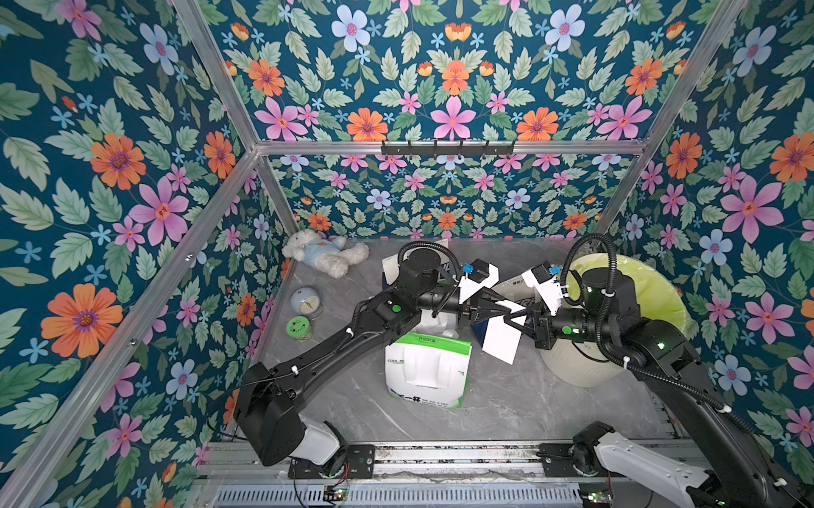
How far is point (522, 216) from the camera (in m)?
1.184
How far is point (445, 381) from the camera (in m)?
0.724
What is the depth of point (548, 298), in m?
0.548
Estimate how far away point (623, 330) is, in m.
0.468
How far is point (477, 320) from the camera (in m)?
0.606
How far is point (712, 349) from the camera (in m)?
0.768
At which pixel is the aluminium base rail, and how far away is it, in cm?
(404, 464), 76.2 cm
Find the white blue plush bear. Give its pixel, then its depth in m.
(326, 255), 1.068 m
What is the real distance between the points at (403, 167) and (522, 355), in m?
0.705
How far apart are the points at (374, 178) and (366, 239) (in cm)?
28.3
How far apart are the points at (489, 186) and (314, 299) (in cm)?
69.7
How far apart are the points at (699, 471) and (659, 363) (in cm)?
23.2
